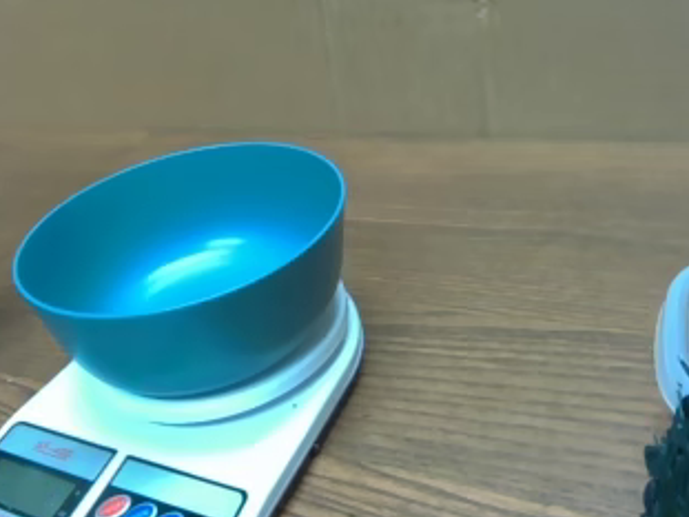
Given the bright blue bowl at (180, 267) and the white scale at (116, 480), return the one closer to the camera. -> the white scale
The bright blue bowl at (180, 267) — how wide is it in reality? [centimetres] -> 13.5 centimetres
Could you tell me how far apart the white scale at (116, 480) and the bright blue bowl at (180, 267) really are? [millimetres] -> 139 millimetres
